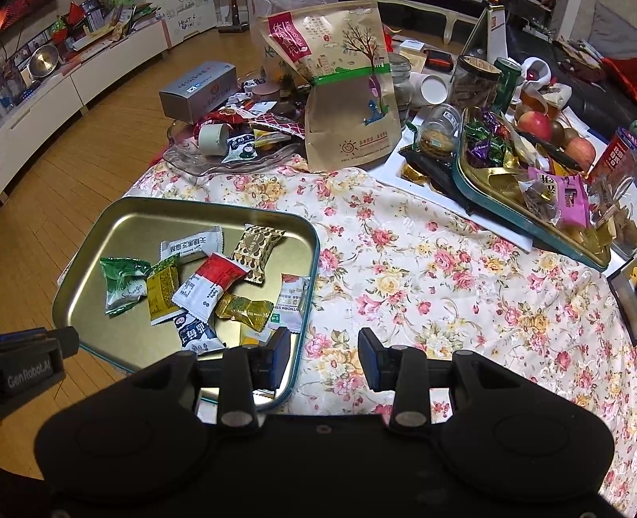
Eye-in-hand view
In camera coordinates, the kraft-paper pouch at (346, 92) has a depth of 326 mm.
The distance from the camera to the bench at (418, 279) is 312 mm.
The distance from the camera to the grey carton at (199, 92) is 380 mm.
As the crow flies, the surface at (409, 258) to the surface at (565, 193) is 244 mm.
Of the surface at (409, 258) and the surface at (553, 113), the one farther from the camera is the surface at (553, 113).
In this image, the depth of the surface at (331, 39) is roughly 292 mm.
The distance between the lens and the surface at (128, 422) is 46 mm.
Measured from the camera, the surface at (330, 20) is 289 mm away.
